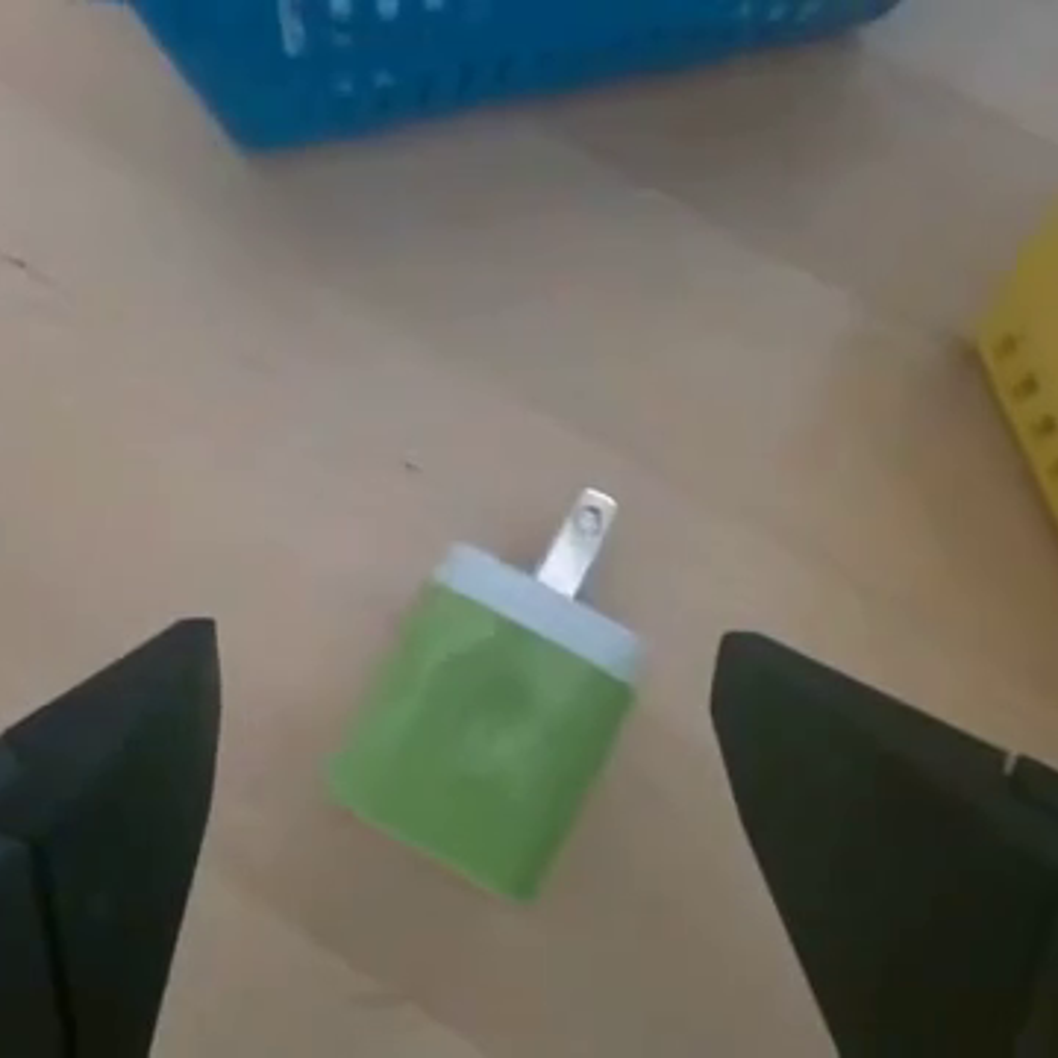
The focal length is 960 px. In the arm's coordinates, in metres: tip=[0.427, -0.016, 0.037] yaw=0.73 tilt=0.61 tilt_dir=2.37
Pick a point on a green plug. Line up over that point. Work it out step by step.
Green plug: at (495, 721)
Spot straight below the gripper: (489, 699)
Offset right in the picture ≈ 0.001 m
Offset up in the picture ≈ -0.002 m
Picture right, in the arm's axes = (cos(yaw), sin(yaw)) = (cos(0.73), sin(0.73)) = (0.745, 0.667)
Picture up, in the arm's axes = (-sin(yaw), cos(yaw)) = (-0.667, 0.745)
Move = offset right × picture right + offset up × picture up = 0.001 × (0.745, 0.667) + (-0.002) × (-0.667, 0.745) = (0.002, -0.001) m
Goal = tip + move = (0.427, -0.016) + (0.002, -0.001) = (0.429, -0.017) m
Distance to move = √(0.002² + (-0.001)²) = 0.002 m
Lined up before moving (within 0.02 m)? 0.002 < 0.02, so yes
